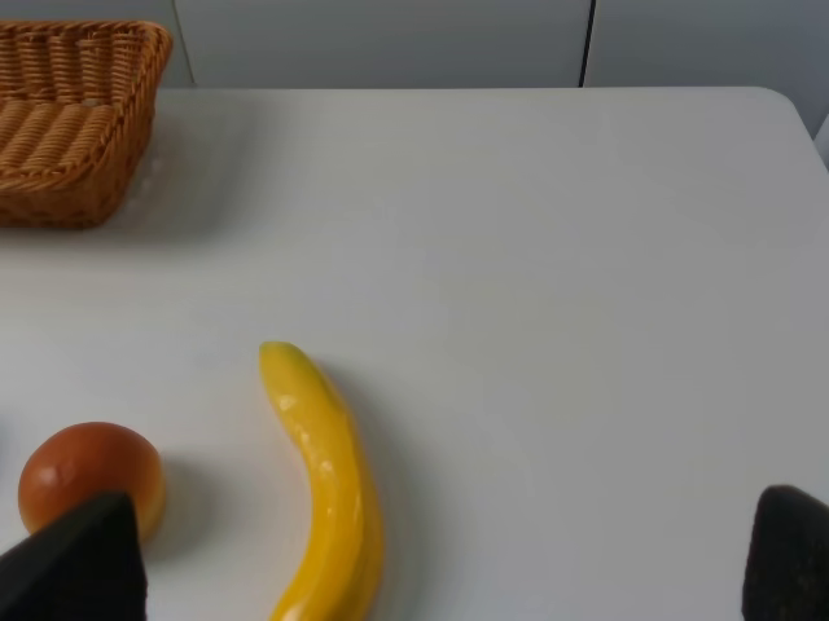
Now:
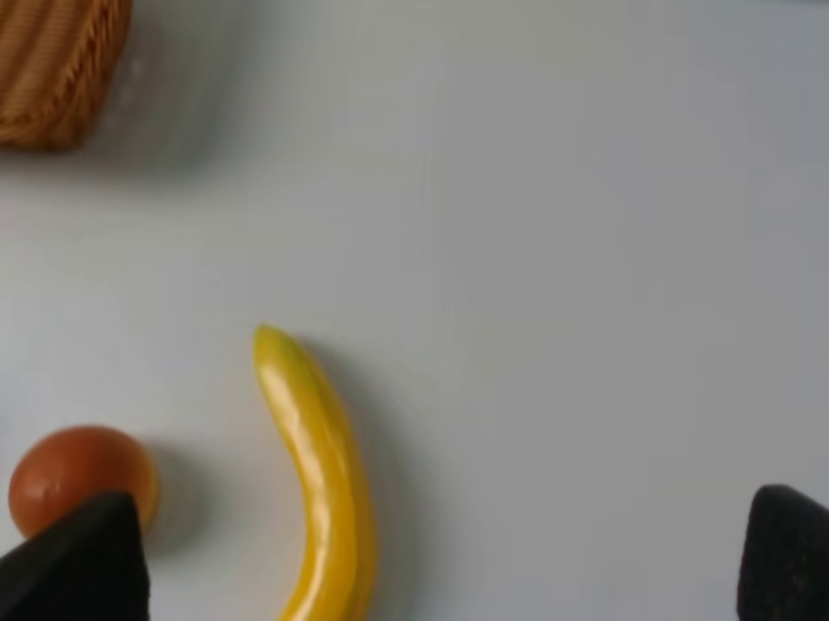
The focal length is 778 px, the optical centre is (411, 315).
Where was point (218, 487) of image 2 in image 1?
[225, 493]
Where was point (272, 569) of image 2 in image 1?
[282, 567]
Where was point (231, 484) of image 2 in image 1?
[238, 489]
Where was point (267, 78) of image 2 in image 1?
[273, 166]
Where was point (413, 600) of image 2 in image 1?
[432, 589]
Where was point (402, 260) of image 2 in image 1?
[401, 292]
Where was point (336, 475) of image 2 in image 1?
[344, 448]
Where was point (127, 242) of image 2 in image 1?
[142, 293]
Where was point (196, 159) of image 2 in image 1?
[208, 227]
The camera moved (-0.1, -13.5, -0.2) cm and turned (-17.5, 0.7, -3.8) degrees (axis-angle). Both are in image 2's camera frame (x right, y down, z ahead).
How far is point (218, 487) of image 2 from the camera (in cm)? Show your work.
Same point in image 1: (225, 493)
Lens distortion: small
With the camera's turn undone = (225, 493) rotated by (17.5, -0.7, 3.8) degrees = (215, 240)
Shift in y = 240 − 487 = -247 px
Pixels from centre = 240 − 315 = -75 px
Depth = (focal length × move down − pixels from centre × move ahead) / shift = (778 × (-13.5) − (-75) × (-0.2)) / (-247) = (-10503 − 15) / (-247) = -10518 / (-247) = 42.6 cm
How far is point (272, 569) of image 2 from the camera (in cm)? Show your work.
Same point in image 1: (282, 567)
Lens distortion: small
With the camera's turn undone = (282, 567) rotated by (17.5, -0.7, 3.8) degrees = (270, 313)
Shift in y = 313 − 569 = -256 px
Pixels from centre = 313 − 315 = -2 px
Depth = (focal length × move down − pixels from centre × move ahead) / shift = (778 × (-13.5) − (-2) × (-0.2)) / (-256) = (-10503 − 0.4) / (-256) = -10503.4 / (-256) = 41.0 cm
